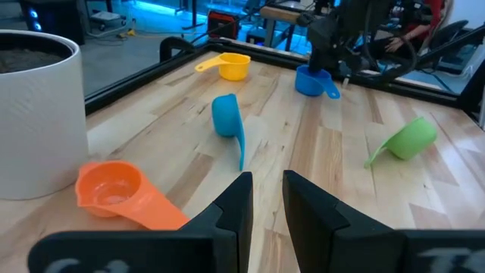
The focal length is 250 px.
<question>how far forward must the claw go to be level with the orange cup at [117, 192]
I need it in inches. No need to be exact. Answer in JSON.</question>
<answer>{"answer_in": 5}</answer>
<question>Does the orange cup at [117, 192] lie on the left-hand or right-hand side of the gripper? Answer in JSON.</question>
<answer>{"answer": "left"}</answer>
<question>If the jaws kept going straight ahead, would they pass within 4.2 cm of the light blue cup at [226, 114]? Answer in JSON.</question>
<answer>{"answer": false}</answer>
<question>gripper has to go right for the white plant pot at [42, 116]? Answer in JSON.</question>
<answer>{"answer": false}</answer>
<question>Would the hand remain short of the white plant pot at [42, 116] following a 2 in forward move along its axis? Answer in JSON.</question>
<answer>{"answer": true}</answer>
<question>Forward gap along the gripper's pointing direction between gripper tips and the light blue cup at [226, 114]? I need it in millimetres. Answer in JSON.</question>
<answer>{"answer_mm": 257}</answer>
